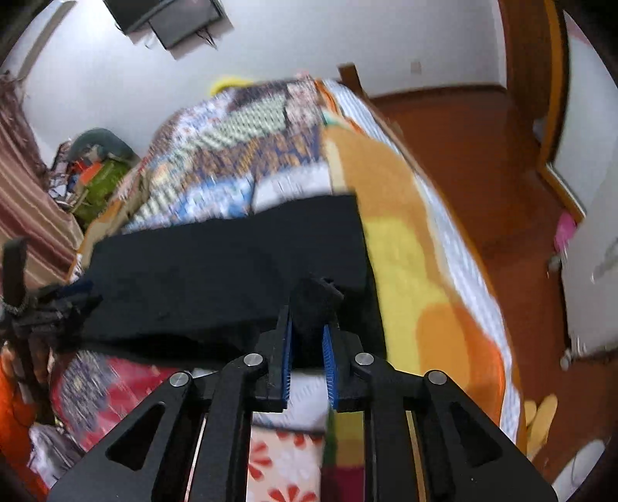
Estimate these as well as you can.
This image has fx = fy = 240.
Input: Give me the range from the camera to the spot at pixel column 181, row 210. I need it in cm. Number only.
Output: 34.2
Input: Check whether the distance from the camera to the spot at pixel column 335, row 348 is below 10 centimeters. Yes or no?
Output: Yes.
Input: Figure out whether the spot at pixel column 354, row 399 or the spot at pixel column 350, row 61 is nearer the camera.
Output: spot at pixel column 354, row 399
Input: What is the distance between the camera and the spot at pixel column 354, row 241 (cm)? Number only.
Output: 21.3
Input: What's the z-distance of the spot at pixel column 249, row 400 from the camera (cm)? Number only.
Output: 6.3
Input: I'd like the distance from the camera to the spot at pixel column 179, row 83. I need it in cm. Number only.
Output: 109.2
